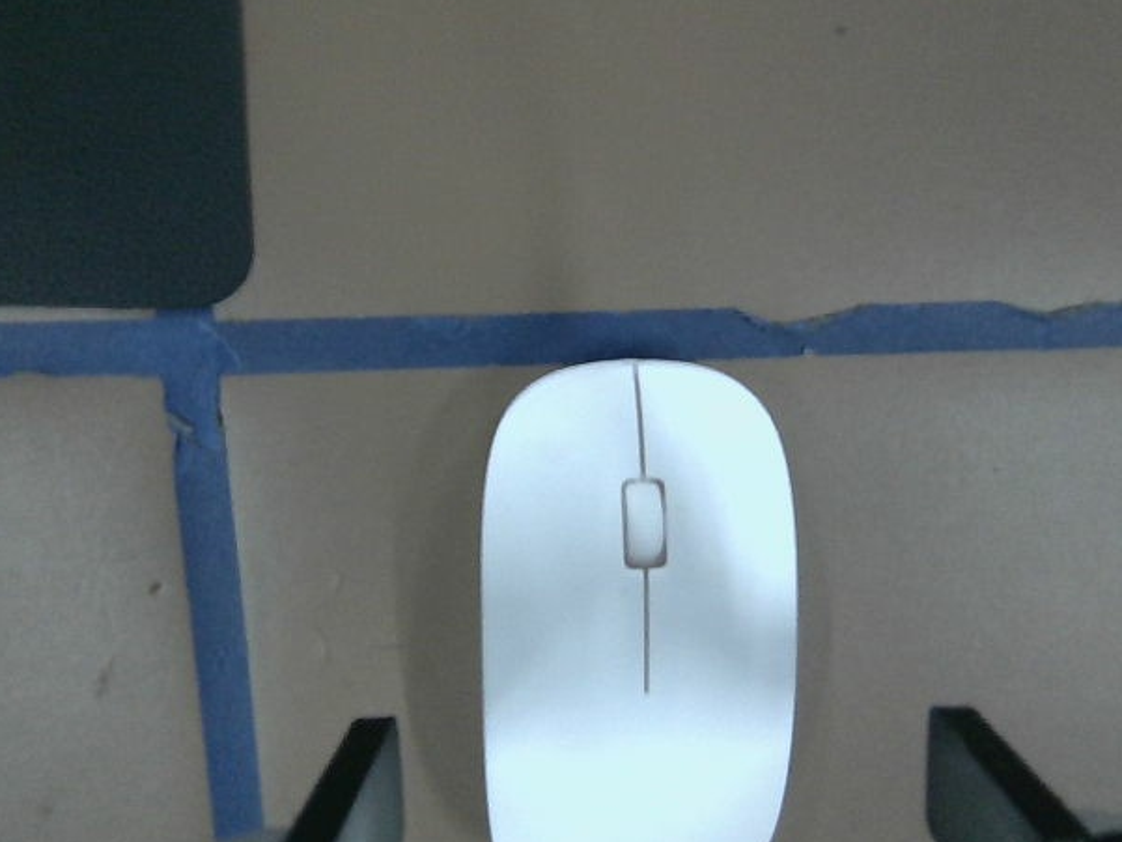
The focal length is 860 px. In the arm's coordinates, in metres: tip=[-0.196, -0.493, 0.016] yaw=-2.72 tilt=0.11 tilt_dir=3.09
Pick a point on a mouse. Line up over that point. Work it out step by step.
Mouse: pixel (641, 534)
Going straight down, the gripper lands at: (659, 736)
Gap right in the image ≈ -0.003 m
Gap up in the image ≈ 0.038 m
Image right, in the arm's axes = (cos(yaw), sin(yaw)) = (cos(-2.72), sin(-2.72)) = (-0.912, -0.409)
Image up, in the arm's axes = (-sin(yaw), cos(yaw)) = (0.409, -0.912)
Move = gap right × image right + gap up × image up = -0.003 × (-0.912, -0.409) + 0.038 × (0.409, -0.912) = (0.018, -0.033) m
Target = tip + move = (-0.196, -0.493) + (0.018, -0.033) = (-0.178, -0.526) m
Distance to move = √(0.018² + (-0.033)²) = 0.038 m
Lined up before the move (within 0.02 m)? 0.038 ≥ 0.02, so no
